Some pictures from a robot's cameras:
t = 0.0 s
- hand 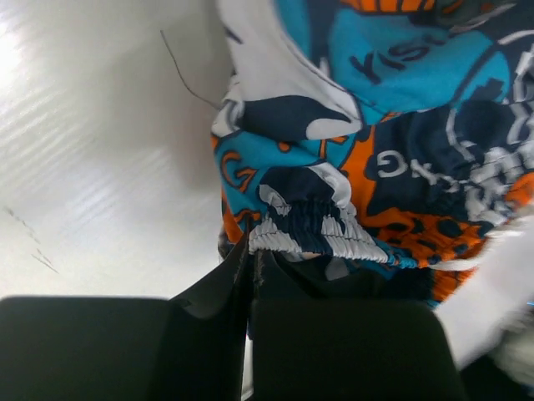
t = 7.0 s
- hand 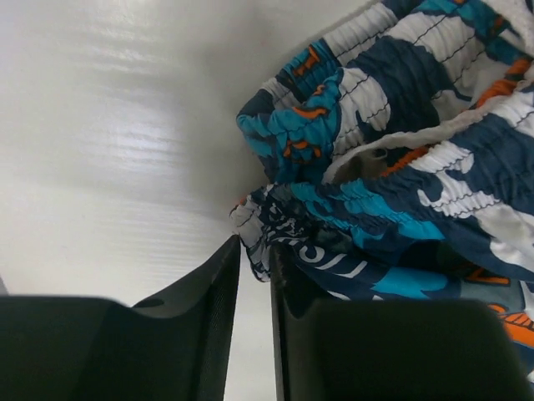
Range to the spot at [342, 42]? approximately 10.9 cm
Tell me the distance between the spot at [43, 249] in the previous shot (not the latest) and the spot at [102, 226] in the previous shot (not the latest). approximately 3.1 cm
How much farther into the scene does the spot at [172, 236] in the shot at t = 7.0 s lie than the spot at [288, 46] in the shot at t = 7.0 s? approximately 4.9 cm
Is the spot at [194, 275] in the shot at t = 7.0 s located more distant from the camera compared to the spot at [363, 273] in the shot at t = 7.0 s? nope
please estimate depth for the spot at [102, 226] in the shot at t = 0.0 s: approximately 17.4 cm
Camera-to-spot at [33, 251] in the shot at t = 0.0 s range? approximately 16.4 cm
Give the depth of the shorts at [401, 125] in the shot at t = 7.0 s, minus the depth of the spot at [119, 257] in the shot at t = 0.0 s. -8.5 cm
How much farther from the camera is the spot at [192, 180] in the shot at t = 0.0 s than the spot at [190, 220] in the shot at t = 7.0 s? 2.5 cm
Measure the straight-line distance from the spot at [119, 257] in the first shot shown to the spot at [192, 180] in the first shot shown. approximately 6.3 cm
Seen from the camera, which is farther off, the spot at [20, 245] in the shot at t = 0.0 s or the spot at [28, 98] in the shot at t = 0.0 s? the spot at [20, 245] in the shot at t = 0.0 s
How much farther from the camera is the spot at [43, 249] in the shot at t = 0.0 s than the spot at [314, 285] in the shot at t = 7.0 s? 7.7 cm
